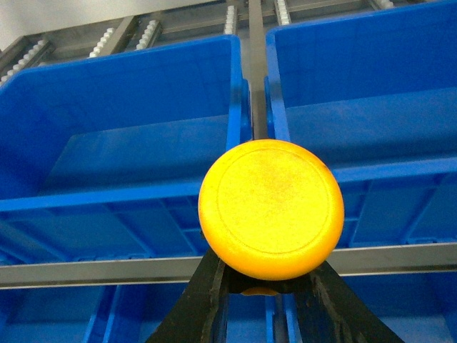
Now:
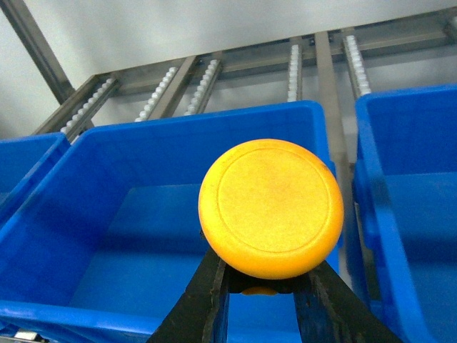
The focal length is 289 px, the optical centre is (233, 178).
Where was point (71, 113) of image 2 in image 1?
[1, 75]
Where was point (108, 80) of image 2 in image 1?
[39, 42]
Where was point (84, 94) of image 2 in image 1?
[13, 56]
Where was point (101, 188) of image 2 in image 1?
[39, 131]
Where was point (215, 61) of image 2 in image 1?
[154, 22]
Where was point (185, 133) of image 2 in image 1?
[120, 71]
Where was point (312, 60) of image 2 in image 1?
[247, 21]
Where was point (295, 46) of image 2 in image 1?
[231, 7]
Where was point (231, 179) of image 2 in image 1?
moved
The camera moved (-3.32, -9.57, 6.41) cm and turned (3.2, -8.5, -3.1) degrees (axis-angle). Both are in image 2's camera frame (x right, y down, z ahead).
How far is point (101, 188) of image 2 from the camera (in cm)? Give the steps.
Match in image 1: (39, 131)
Lens distortion: small
Corrected for the turn = (39, 131) rotated by (-3.2, 8.5, 3.1) degrees = (99, 142)
Parallax in y = 142 - 188 = -46 px
Pixels from centre = 142 - 178 = -36 px
Depth = (focal length · move down - pixels from centre · move ahead) / parallax = (289 · (-9.57) - (-36) · 6.41) / (-46) = (-2765.73 - (-230.76)) / (-46) = -2534.97 / (-46) = 55.1 cm
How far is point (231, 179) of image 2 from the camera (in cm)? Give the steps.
Match in image 1: it moved, so can't triangulate
Depth by eye ≈ 7.2 cm
